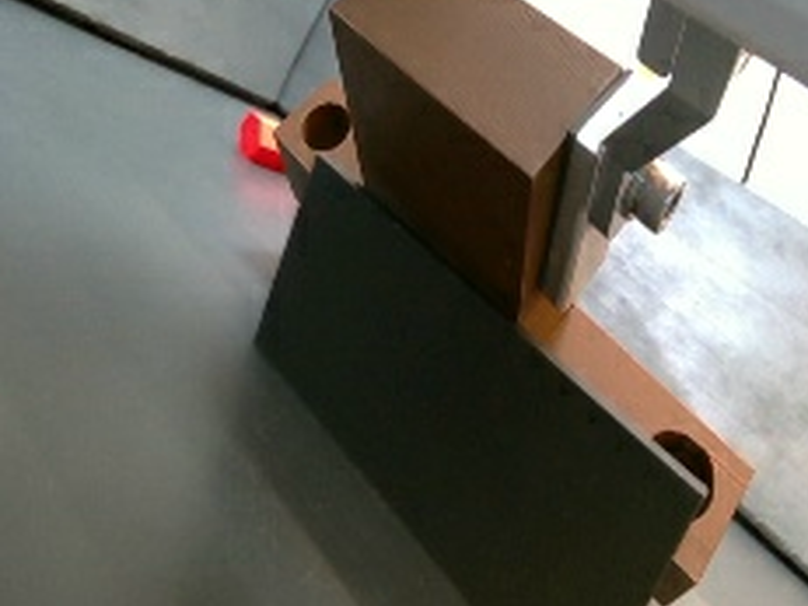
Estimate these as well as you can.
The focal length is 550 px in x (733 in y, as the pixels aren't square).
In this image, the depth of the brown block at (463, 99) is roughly 11 cm.
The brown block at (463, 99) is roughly 6 cm across.
